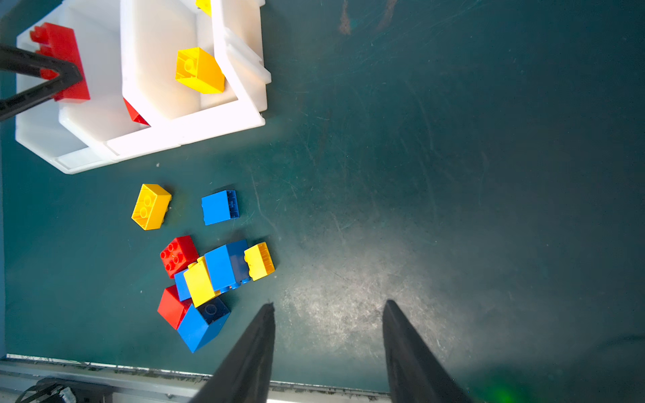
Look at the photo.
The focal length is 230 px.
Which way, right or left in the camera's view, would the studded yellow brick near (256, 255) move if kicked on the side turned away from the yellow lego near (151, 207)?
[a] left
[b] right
[a]
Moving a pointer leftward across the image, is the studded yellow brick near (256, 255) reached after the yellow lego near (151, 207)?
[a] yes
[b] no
[b]
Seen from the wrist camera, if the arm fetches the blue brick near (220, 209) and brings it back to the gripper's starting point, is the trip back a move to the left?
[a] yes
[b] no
[b]
